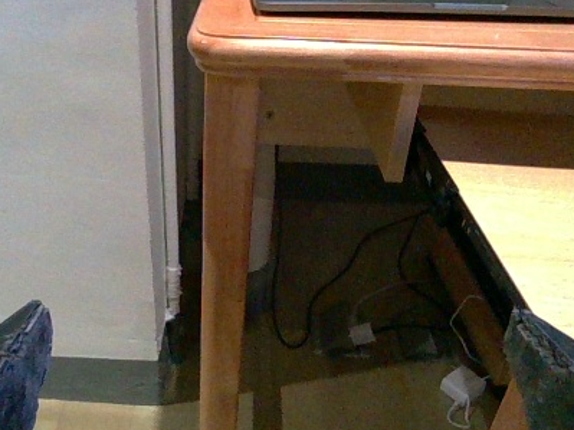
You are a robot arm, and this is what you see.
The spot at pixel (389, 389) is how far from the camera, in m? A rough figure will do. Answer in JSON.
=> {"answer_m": 1.09}
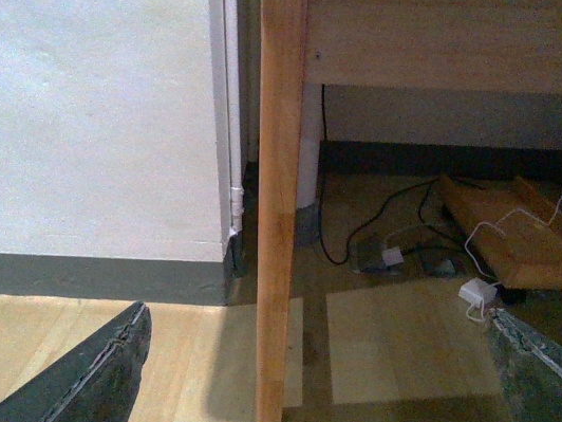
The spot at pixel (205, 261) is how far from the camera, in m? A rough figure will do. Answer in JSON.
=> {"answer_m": 0.83}
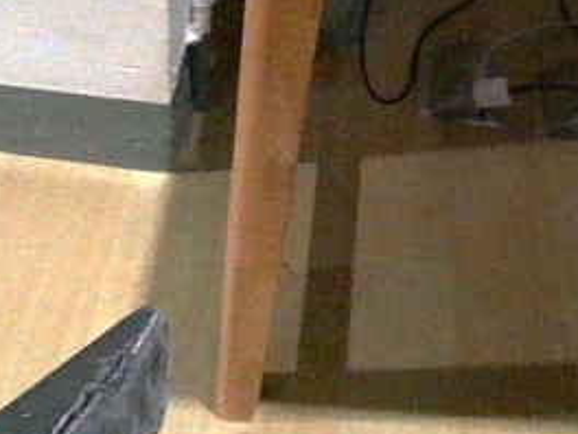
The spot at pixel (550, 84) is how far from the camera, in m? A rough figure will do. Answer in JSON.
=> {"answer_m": 1.16}
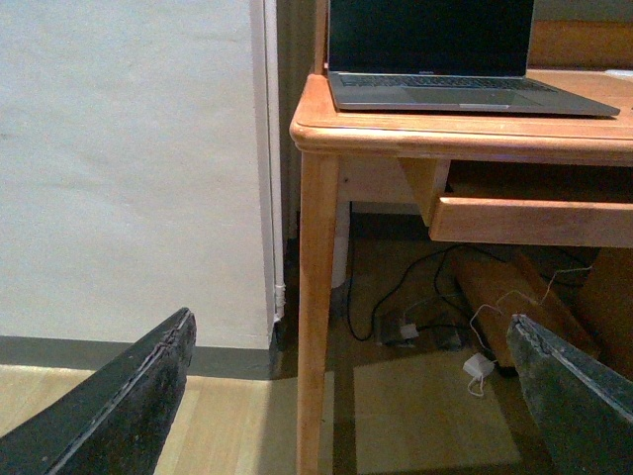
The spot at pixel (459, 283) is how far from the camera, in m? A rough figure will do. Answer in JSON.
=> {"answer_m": 1.36}
